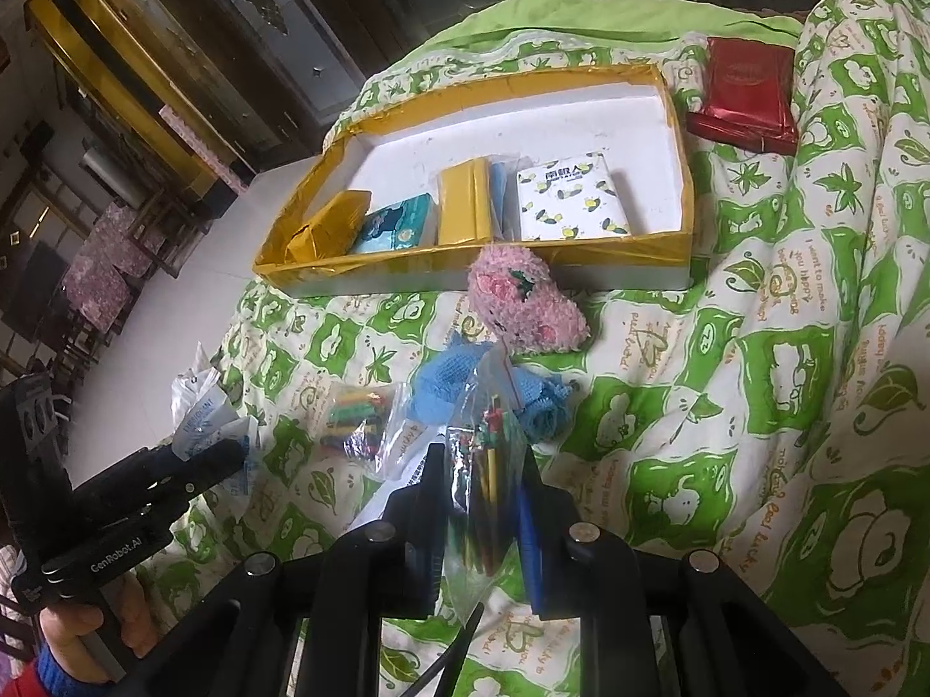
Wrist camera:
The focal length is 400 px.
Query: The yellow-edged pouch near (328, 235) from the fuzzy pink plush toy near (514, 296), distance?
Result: 14.4 cm
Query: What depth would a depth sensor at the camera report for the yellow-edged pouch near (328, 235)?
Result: 23.7 cm
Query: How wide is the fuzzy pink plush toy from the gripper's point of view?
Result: 3.6 cm
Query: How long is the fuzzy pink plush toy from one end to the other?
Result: 5.5 cm
